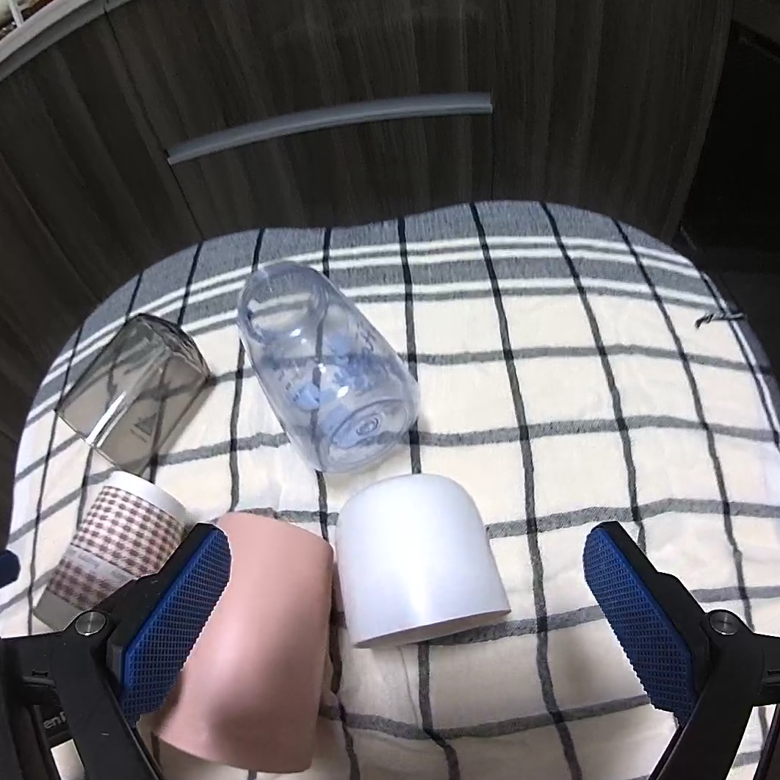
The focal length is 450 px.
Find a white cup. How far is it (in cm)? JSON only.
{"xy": [418, 570], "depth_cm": 15.9}
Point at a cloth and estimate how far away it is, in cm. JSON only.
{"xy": [576, 391], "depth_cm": 26.3}
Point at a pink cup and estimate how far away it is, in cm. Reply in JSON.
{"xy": [242, 706], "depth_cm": 13.4}
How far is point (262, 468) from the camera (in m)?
0.258
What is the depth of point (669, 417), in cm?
24.6
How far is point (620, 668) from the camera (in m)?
0.178
